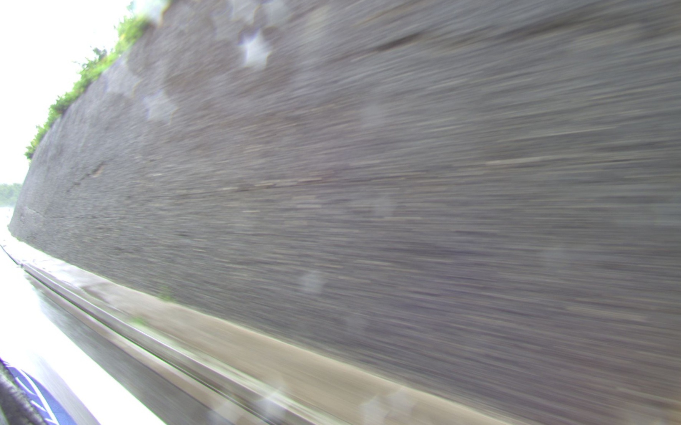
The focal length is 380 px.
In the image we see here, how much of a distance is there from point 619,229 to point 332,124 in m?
2.82

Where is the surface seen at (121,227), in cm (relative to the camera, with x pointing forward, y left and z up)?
(787, 446, -30)

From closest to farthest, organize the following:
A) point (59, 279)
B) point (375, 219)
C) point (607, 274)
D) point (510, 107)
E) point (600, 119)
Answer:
point (607, 274) < point (600, 119) < point (510, 107) < point (375, 219) < point (59, 279)

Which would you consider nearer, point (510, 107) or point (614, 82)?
point (614, 82)

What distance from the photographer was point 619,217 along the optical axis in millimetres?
2266

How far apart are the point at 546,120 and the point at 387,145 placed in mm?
1364

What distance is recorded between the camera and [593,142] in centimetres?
244

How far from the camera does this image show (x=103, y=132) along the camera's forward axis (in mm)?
11362

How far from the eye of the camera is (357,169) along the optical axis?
381 cm

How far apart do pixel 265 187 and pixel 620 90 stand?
367cm

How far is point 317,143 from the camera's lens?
14.0 feet

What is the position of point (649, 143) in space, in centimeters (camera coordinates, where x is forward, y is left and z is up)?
(224, -182, 40)

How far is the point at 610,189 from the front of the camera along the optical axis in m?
2.33

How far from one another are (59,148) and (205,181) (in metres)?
15.6

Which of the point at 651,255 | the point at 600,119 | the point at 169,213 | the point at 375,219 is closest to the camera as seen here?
the point at 651,255

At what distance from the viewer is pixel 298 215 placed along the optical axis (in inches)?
168

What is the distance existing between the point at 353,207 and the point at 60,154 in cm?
1745

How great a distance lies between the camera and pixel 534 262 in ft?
8.19

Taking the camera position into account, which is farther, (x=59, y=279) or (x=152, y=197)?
(x=59, y=279)

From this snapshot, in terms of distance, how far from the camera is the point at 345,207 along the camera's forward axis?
382 cm

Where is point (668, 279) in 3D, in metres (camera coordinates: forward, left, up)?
(2.07, -1.78, -0.35)

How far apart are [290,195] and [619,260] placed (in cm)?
319

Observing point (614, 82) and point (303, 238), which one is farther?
point (303, 238)
